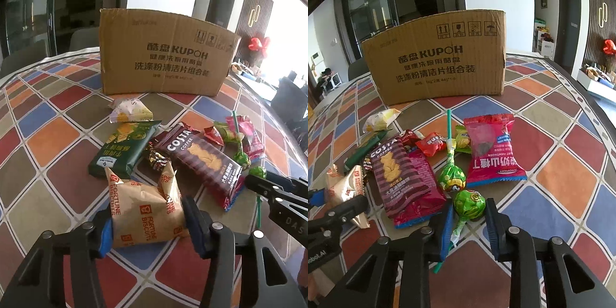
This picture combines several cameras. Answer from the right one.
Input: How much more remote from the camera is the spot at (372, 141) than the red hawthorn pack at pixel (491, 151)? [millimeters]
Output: 33 mm
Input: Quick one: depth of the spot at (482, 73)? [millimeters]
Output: 202 mm
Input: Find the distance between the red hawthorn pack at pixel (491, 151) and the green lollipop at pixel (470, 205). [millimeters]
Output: 53 mm
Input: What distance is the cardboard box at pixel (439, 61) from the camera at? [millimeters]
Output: 189 mm
